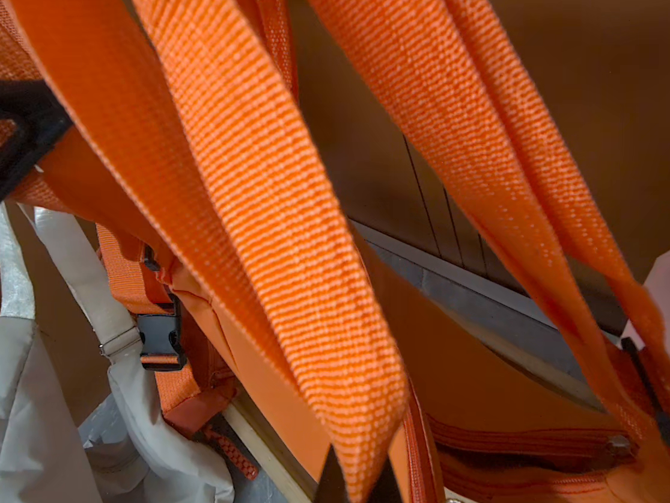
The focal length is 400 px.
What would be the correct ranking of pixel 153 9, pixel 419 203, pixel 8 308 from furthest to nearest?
1. pixel 419 203
2. pixel 8 308
3. pixel 153 9

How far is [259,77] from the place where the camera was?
64mm

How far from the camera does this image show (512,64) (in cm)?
8.3

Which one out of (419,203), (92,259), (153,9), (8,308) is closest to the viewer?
(153,9)

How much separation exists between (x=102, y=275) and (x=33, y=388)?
104 millimetres

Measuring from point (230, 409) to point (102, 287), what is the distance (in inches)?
7.53

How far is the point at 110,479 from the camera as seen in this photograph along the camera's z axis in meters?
0.461

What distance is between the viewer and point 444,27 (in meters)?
0.080

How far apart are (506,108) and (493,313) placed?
448 millimetres

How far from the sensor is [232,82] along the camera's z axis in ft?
0.216

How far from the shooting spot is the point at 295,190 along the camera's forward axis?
6.9 cm

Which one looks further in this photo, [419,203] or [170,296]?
[419,203]

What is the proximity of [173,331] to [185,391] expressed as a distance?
0.219 ft

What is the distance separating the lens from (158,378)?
15.68 inches

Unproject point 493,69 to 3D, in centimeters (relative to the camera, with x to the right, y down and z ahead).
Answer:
(3.5, -3.7, 8.4)

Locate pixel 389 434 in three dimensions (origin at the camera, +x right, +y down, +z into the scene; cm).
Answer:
(1.0, 3.0, 7.4)

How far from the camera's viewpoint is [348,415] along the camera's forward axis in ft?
0.241

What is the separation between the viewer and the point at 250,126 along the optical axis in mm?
68

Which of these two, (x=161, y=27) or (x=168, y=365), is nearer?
(x=161, y=27)

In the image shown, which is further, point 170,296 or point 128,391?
point 128,391

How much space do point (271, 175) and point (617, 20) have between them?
26.0 cm

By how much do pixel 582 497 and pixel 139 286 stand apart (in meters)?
0.319

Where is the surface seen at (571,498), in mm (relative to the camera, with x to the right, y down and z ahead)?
(107, 102, 182)
